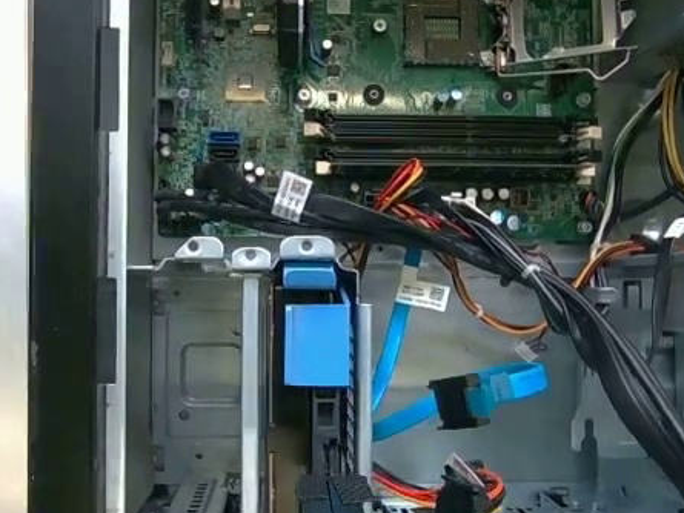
The distance from the camera to pixel [278, 470] is 20 cm.
The depth of pixel [429, 132] is 34 cm.
From where the picture was taken, pixel [498, 29] is about 35 cm away.
Of the two, pixel [265, 487] and pixel [160, 291], the one nearest the camera is pixel [265, 487].
Seen from the camera, of pixel [520, 234] and pixel [452, 503] the further one is pixel [520, 234].
The distance from pixel [278, 470] to pixel [452, 503] is 6 cm.
Between pixel [498, 29] and pixel [520, 234], the distance is 12 cm.
